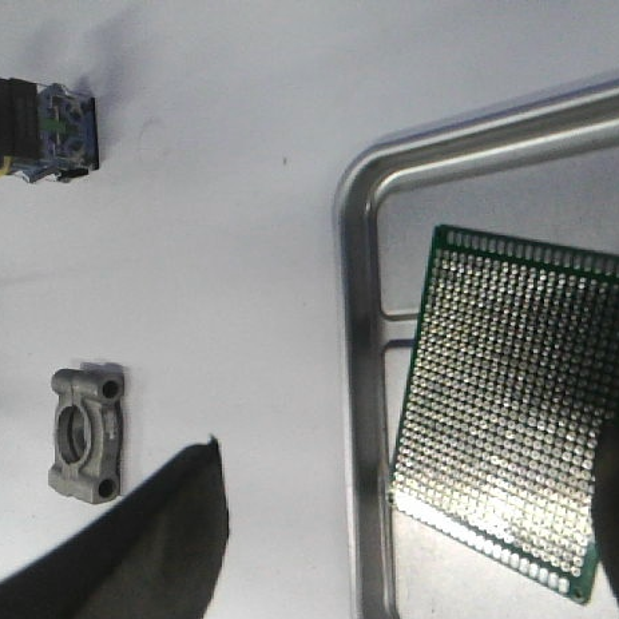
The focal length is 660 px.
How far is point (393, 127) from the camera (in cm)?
19.2
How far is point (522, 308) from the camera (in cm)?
16.1
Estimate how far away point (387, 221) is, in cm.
19.0
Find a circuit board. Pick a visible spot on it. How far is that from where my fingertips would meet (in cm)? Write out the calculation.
Where the fingertips would meet: at (412, 486), depth ≈ 11.7 cm
Circuit board: at (535, 330), depth ≈ 15.9 cm
Forward = object depth - fingertip depth = 15.9 - 11.7 = 4.2 cm
Right of the fingertips ≈ 3.1 cm
Down from the fingertips ≈ -2.6 cm
Distance = sqrt(forward^2 + right^2 + down^2) = sqrt(4.2^2 + 3.1^2 + (-2.6)^2) = 5.8 cm
